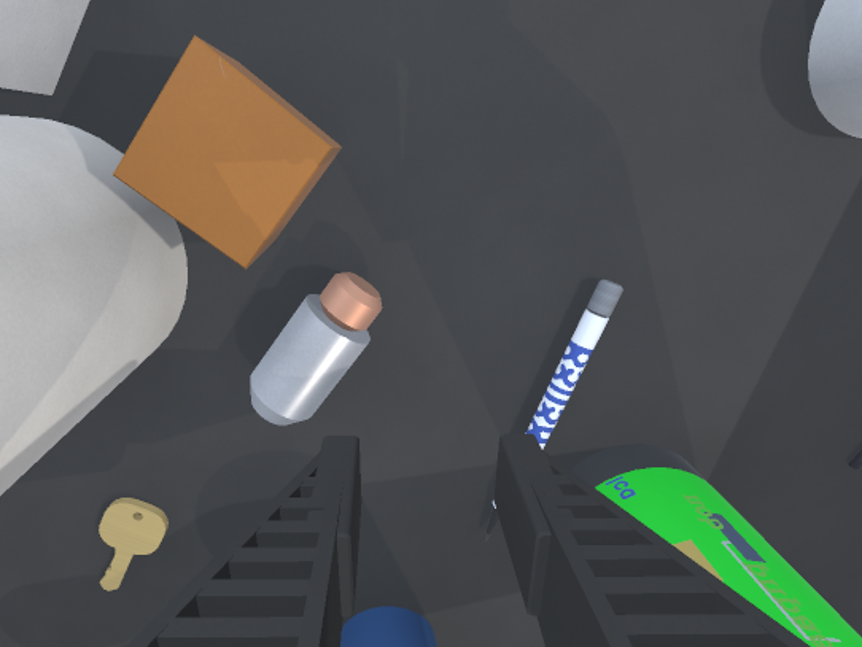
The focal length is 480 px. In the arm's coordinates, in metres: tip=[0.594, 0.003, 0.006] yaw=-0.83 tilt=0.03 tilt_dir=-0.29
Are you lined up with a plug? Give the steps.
Plug: at (314, 350)
Going straight down, the gripper lands at: (410, 361)
Error right in the picture ≈ -0.031 m
Error up in the picture ≈ 0.016 m
Picture right, in the arm's axes = (cos(yaw), sin(yaw)) = (cos(-0.83), sin(-0.83)) = (0.675, -0.738)
Picture up, in the arm's axes = (-sin(yaw), cos(yaw)) = (0.738, 0.675)
Move = error right × picture right + error up × picture up = -0.031 × (0.675, -0.738) + 0.016 × (0.738, 0.675) = (-0.009, 0.034) m
Goal = tip + move = (0.594, 0.003) + (-0.009, 0.034) = (0.585, 0.037) m
Distance to move = √((-0.009)² + 0.034²) = 0.035 m
Lined up (within 0.02 m)? 0.035 ≥ 0.02, so no
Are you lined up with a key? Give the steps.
Key: at (129, 534)
Going straight down, the gripper lands at: (410, 361)
Error right in the picture ≈ -0.115 m
Error up in the picture ≈ -0.074 m
Picture right, in the arm's axes = (cos(yaw), sin(yaw)) = (cos(-0.83), sin(-0.83)) = (0.675, -0.738)
Picture up, in the arm's axes = (-sin(yaw), cos(yaw)) = (0.738, 0.675)
Move = error right × picture right + error up × picture up = -0.115 × (0.675, -0.738) + (-0.074) × (0.738, 0.675) = (-0.132, 0.035) m
Goal = tip + move = (0.594, 0.003) + (-0.132, 0.035) = (0.462, 0.038) m
Distance to move = √((-0.132)² + 0.035²) = 0.137 m
Lined up (within 0.02 m)? 0.137 ≥ 0.02, so no
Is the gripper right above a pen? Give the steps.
Pen: at (570, 369)
Going straight down, the gripper lands at: (410, 361)
Error right in the picture ≈ 0.057 m
Error up in the picture ≈ -0.002 m
Picture right, in the arm's axes = (cos(yaw), sin(yaw)) = (cos(-0.83), sin(-0.83)) = (0.675, -0.738)
Picture up, in the arm's axes = (-sin(yaw), cos(yaw)) = (0.738, 0.675)
Move = error right × picture right + error up × picture up = 0.057 × (0.675, -0.738) + (-0.002) × (0.738, 0.675) = (0.037, -0.043) m
Goal = tip + move = (0.594, 0.003) + (0.037, -0.043) = (0.631, -0.040) m
Distance to move = √(0.037² + (-0.043)²) = 0.057 m
Lined up (within 0.02 m)? 0.057 ≥ 0.02, so no
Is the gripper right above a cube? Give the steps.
Cube: at (225, 154)
Going straight down, the gripper lands at: (410, 361)
Error right in the picture ≈ -0.046 m
Error up in the picture ≈ 0.074 m
Picture right, in the arm's axes = (cos(yaw), sin(yaw)) = (cos(-0.83), sin(-0.83)) = (0.675, -0.738)
Picture up, in the arm's axes = (-sin(yaw), cos(yaw)) = (0.738, 0.675)
Move = error right × picture right + error up × picture up = -0.046 × (0.675, -0.738) + 0.074 × (0.738, 0.675) = (0.024, 0.084) m
Goal = tip + move = (0.594, 0.003) + (0.024, 0.084) = (0.618, 0.087) m
Distance to move = √(0.024² + 0.084²) = 0.087 m
Lined up (within 0.02 m)? 0.087 ≥ 0.02, so no
